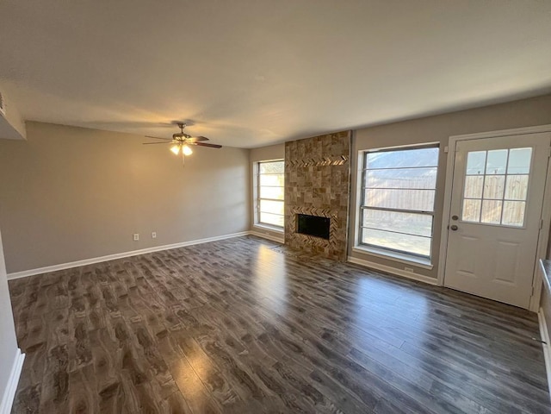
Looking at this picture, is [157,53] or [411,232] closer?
[157,53]

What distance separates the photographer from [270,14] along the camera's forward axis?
1.36m

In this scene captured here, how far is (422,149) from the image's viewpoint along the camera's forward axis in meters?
3.60

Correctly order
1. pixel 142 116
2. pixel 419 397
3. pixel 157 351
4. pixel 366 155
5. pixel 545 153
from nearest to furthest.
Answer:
pixel 419 397 → pixel 157 351 → pixel 545 153 → pixel 142 116 → pixel 366 155

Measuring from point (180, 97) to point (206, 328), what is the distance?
2.61 meters

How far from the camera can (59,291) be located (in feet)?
10.7

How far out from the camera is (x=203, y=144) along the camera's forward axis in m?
3.65

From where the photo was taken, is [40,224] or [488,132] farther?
[40,224]

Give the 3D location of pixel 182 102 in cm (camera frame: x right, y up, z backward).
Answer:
(-113, 128, -278)

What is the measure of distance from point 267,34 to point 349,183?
10.7 ft

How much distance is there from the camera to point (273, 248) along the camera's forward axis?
5.40 meters

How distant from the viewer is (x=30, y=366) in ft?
6.31

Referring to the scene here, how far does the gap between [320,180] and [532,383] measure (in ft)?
12.3

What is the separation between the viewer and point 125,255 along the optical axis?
473 cm

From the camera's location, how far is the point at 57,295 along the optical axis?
3.15 m

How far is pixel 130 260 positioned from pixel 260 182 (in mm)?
3775

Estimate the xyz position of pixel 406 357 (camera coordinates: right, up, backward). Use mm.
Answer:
(1179, -1350, -2039)

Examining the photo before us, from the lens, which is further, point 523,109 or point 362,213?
point 362,213

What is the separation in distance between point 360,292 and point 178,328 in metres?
2.38

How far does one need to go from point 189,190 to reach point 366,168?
159 inches

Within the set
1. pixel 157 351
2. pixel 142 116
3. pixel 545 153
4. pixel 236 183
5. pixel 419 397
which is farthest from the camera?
pixel 236 183

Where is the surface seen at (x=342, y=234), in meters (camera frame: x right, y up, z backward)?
(1.32, -0.54, -4.49)

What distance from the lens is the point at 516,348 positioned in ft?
7.02
